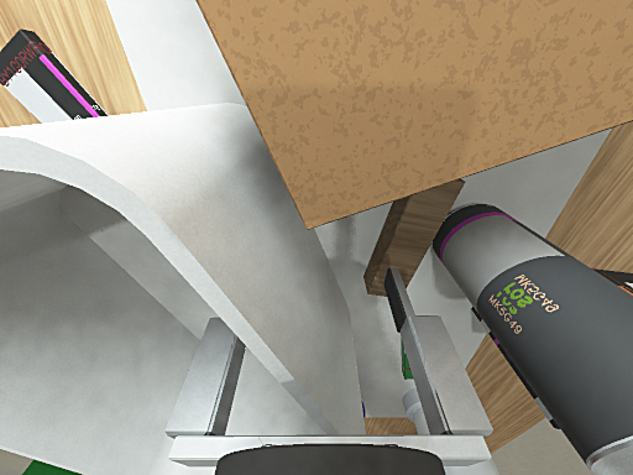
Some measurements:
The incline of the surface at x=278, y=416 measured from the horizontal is 90 degrees.
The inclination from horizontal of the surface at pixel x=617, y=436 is 90 degrees.
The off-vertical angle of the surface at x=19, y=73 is 90 degrees.
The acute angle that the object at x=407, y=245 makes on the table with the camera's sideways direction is 80 degrees.
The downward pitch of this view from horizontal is 57 degrees.
